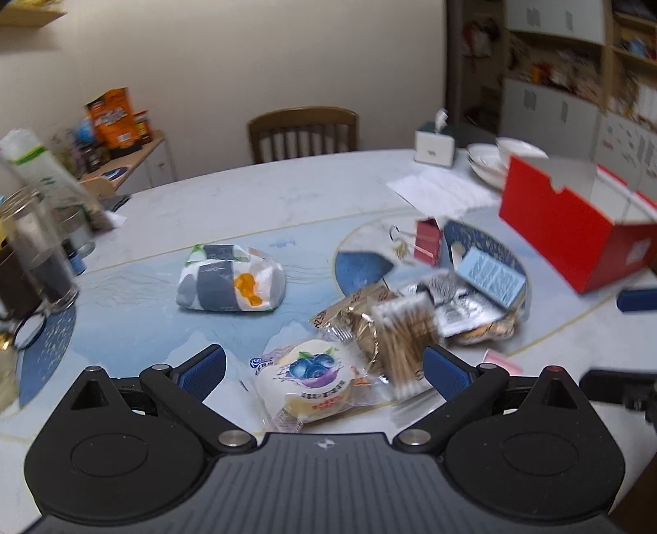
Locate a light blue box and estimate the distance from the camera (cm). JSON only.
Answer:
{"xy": [490, 275], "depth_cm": 25.7}

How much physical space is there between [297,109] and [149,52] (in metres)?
0.687

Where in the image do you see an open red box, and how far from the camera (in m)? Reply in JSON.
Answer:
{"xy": [566, 230], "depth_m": 0.302}

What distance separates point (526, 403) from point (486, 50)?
3.369 metres

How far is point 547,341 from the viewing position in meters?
0.250

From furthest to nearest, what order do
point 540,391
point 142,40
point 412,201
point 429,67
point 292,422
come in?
point 429,67, point 142,40, point 412,201, point 292,422, point 540,391

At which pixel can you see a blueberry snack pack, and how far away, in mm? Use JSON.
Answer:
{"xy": [311, 380], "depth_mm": 196}

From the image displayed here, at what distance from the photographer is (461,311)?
25.8 centimetres

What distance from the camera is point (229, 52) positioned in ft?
3.083

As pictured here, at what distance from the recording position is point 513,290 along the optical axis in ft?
0.774

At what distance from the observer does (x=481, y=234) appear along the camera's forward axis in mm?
407

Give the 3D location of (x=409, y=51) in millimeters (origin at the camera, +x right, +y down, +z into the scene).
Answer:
(378, -996, 1082)

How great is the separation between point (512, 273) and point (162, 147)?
4.112 ft

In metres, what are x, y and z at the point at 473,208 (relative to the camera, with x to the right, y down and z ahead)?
(0.248, -0.108, 0.464)

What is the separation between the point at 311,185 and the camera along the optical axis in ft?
1.825

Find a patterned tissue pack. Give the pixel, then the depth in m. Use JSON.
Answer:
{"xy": [229, 279], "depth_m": 0.293}

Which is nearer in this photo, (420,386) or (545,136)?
(420,386)

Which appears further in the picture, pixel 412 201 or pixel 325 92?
pixel 325 92

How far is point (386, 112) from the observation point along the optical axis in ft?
4.115

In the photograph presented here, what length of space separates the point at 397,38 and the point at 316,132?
1.920ft

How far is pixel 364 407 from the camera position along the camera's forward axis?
223 mm

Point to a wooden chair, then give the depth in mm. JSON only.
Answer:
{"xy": [301, 134], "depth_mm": 1226}
